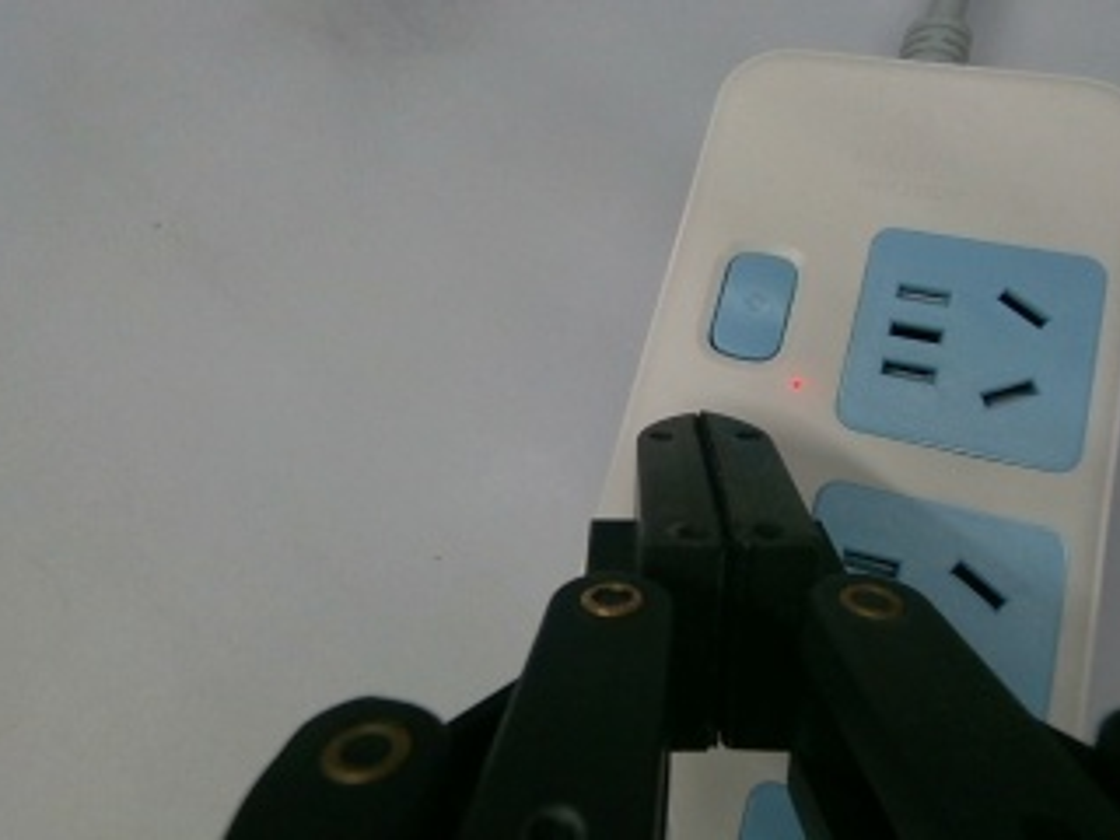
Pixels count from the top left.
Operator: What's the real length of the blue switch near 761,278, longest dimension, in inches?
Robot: 0.7 in
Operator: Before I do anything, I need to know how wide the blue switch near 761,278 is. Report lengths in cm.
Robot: 1.1 cm
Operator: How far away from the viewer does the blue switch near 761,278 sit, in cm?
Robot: 12.1 cm
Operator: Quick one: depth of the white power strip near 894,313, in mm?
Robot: 115 mm
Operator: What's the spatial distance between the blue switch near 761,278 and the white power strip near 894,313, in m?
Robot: 0.021 m
